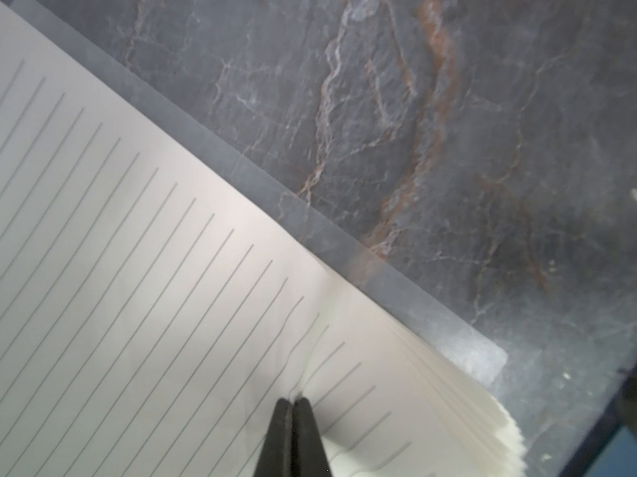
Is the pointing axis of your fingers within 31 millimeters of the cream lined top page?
no

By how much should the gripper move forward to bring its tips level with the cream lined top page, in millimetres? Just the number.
17

